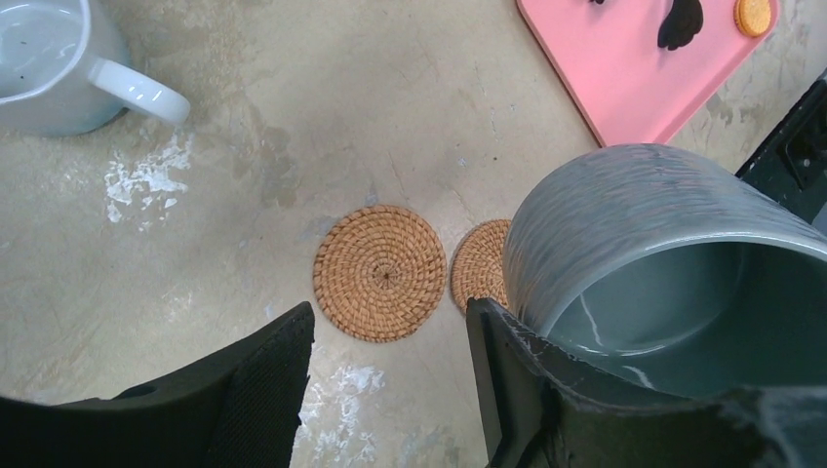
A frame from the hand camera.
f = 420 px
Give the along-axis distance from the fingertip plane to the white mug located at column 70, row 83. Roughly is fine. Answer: Along the gripper's pointing direction, the white mug located at column 70, row 83 lies ahead of the fingertips by 4 in.
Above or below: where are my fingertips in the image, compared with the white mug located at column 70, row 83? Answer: In the image, the fingertips are below the white mug located at column 70, row 83.
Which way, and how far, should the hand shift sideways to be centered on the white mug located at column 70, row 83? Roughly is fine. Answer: The side-to-side move that centers the gripper on the white mug located at column 70, row 83 is 6 in left.
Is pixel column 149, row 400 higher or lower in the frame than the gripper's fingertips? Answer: Pixel column 149, row 400 is lower in the frame.
